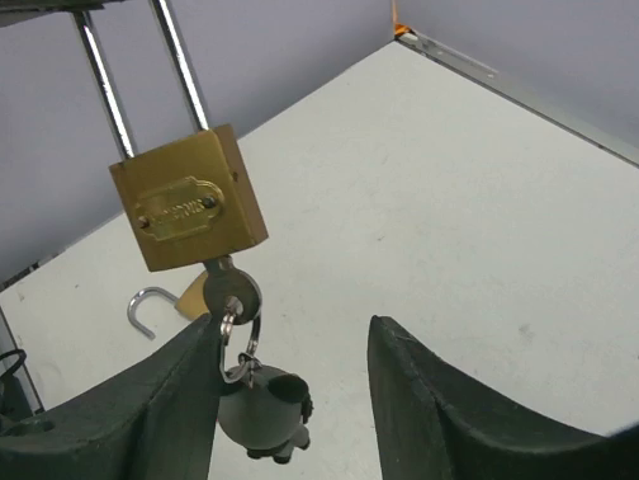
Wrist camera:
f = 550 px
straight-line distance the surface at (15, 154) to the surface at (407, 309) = 51.1 cm
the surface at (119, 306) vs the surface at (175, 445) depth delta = 57.5 cm
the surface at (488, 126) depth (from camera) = 74.6 cm
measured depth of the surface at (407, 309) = 59.3 cm
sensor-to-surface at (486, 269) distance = 60.7 cm
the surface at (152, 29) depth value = 69.4 cm
